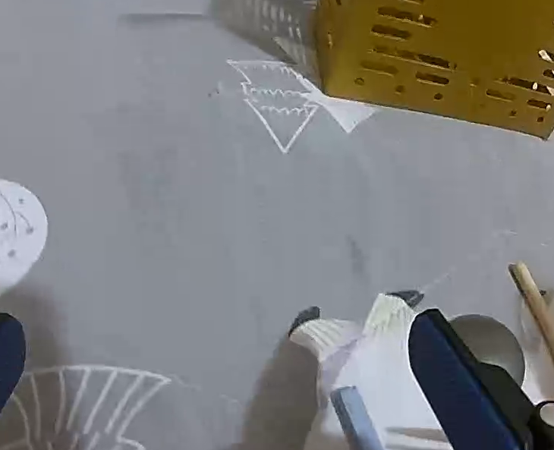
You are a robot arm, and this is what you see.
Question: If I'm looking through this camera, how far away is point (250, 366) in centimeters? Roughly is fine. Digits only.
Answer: 14

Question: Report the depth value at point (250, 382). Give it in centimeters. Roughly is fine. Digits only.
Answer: 14

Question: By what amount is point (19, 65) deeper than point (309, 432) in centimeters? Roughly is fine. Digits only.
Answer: 7

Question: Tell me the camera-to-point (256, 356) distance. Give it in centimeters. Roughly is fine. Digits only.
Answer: 15

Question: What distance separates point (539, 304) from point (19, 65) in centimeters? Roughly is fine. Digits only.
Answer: 27

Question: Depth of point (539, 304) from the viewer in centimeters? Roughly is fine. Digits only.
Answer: 18

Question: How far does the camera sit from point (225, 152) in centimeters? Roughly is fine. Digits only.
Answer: 19

